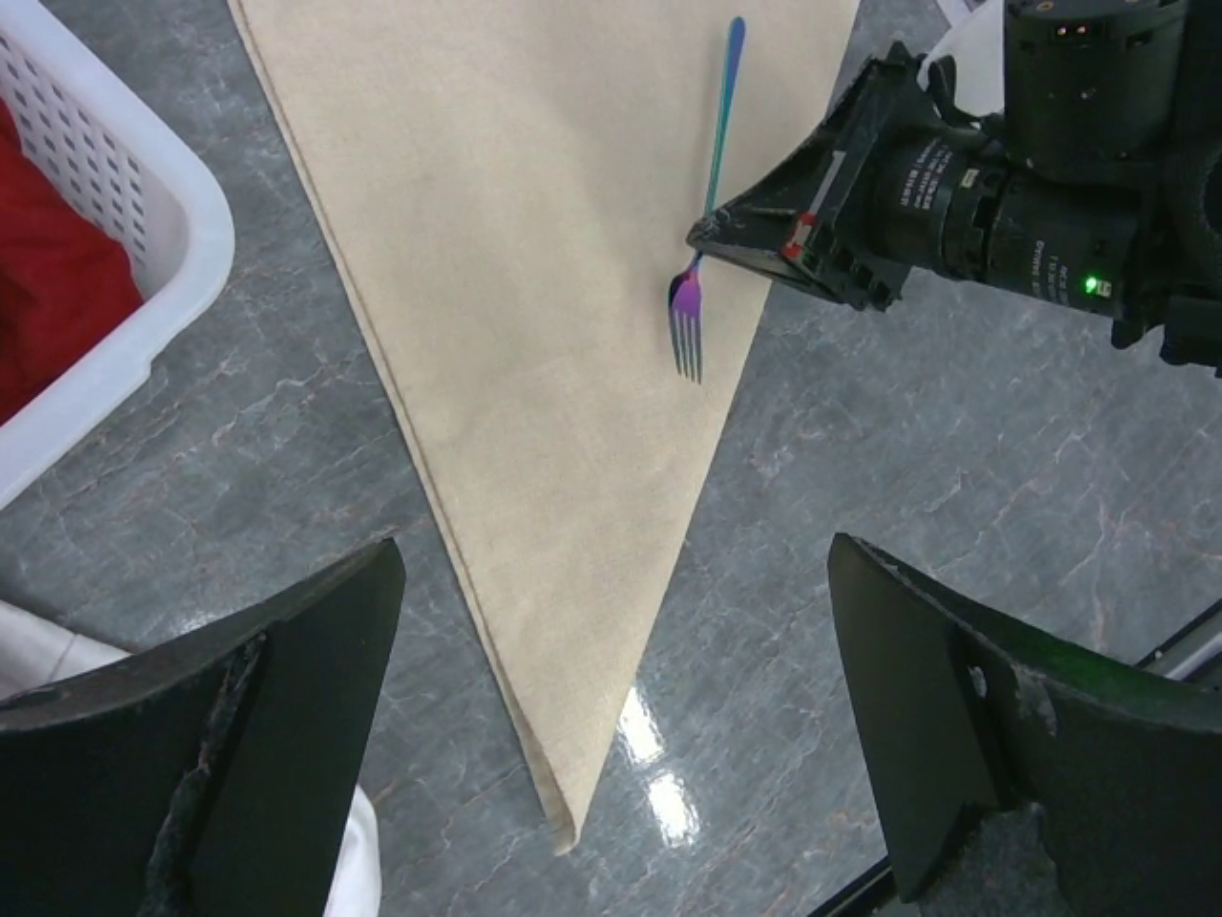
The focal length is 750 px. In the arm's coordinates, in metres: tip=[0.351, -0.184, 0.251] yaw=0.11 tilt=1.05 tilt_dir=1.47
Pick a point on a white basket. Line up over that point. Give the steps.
White basket: at (121, 167)
Where the gripper would land: (454, 560)
Error right in the image: about -0.133 m
Error up in the image: about 0.136 m
Image right, in the arm's axes = (cos(yaw), sin(yaw)) = (cos(0.11), sin(0.11)) = (0.994, 0.110)
Image up, in the arm's axes = (-sin(yaw), cos(yaw)) = (-0.110, 0.994)
Move = error right * image right + error up * image up = -0.133 * (0.994, 0.110) + 0.136 * (-0.110, 0.994) = (-0.147, 0.121) m
Target = tip + move = (0.351, -0.184) + (-0.147, 0.121) = (0.204, -0.063) m
Distance to move = sqrt((-0.147)^2 + 0.121^2) = 0.190 m
Lined up to begin with (within 0.02 m)? 0.190 >= 0.02, so no
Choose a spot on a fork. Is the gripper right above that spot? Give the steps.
Fork: at (684, 287)
Where the gripper would land: (454, 560)
Error right in the image: about 0.122 m
Error up in the image: about 0.152 m
Image right, in the arm's axes = (cos(yaw), sin(yaw)) = (cos(0.11), sin(0.11)) = (0.994, 0.110)
Image up, in the arm's axes = (-sin(yaw), cos(yaw)) = (-0.110, 0.994)
Move = error right * image right + error up * image up = 0.122 * (0.994, 0.110) + 0.152 * (-0.110, 0.994) = (0.105, 0.165) m
Target = tip + move = (0.351, -0.184) + (0.105, 0.165) = (0.456, -0.019) m
Distance to move = sqrt(0.105^2 + 0.165^2) = 0.196 m
Lined up (within 0.02 m)? 0.196 >= 0.02, so no
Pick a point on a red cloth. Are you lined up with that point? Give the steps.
Red cloth: at (69, 291)
Where the gripper would land: (454, 560)
Error right in the image: about -0.155 m
Error up in the image: about 0.101 m
Image right, in the arm's axes = (cos(yaw), sin(yaw)) = (cos(0.11), sin(0.11)) = (0.994, 0.110)
Image up, in the arm's axes = (-sin(yaw), cos(yaw)) = (-0.110, 0.994)
Move = error right * image right + error up * image up = -0.155 * (0.994, 0.110) + 0.101 * (-0.110, 0.994) = (-0.165, 0.083) m
Target = tip + move = (0.351, -0.184) + (-0.165, 0.083) = (0.186, -0.101) m
Distance to move = sqrt((-0.165)^2 + 0.083^2) = 0.185 m
Lined up (within 0.02 m)? 0.185 >= 0.02, so no
